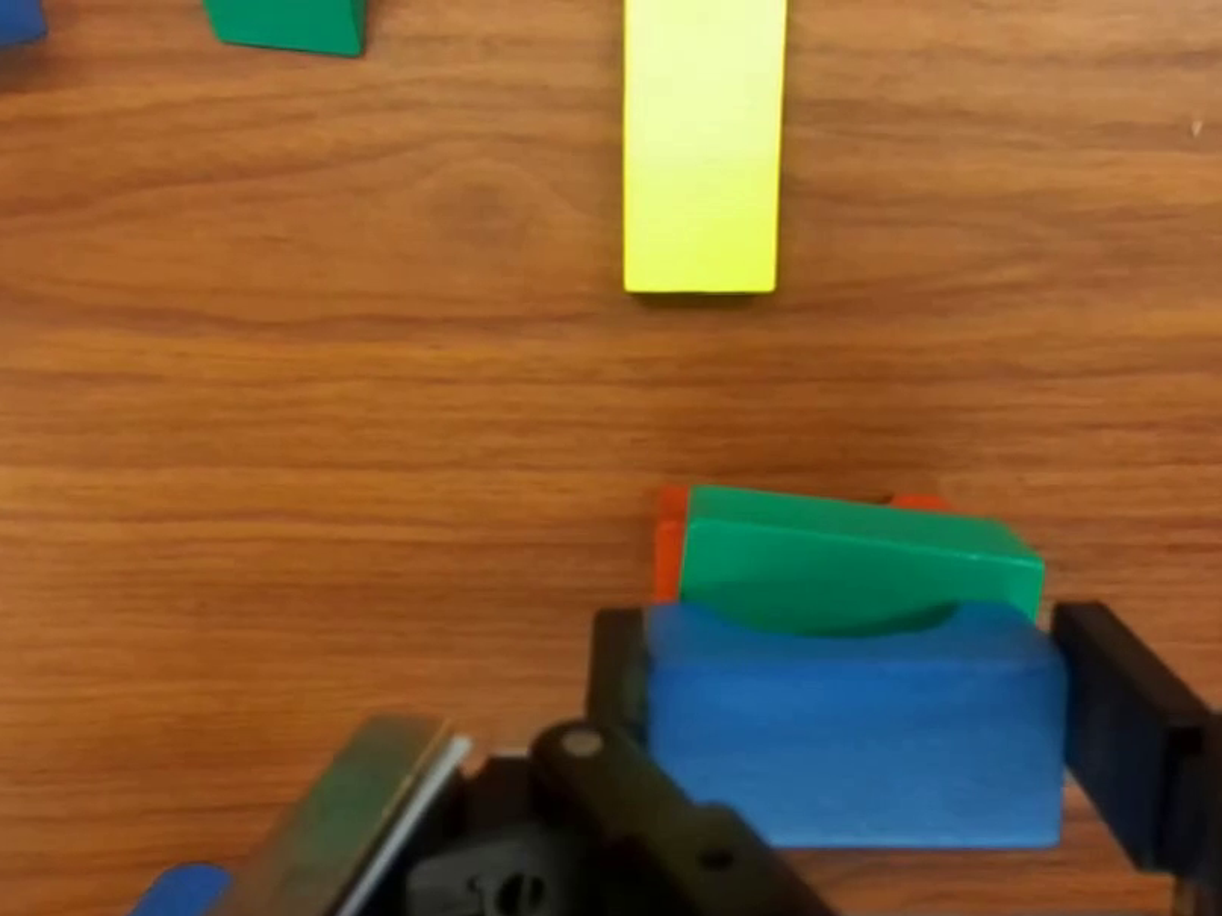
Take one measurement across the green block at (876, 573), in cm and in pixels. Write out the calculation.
True size: about 5.8 cm
Edge pixels: (679, 552), (1042, 591)
Apparent size = sqrt((1042 - 679)^2 + (591 - 552)^2) = 365 px
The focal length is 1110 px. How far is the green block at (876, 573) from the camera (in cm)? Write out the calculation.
Distance from the camera = focal length * true size / apparent size = 1110 * 5.8 / 365 = 17.6 cm
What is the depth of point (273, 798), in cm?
27.6
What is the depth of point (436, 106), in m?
0.227
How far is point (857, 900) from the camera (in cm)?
27.7
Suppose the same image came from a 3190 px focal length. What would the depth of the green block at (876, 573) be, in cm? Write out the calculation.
Distance from the camera = focal length * true size / apparent size = 3190 * 5.8 / 365 = 50.7 cm
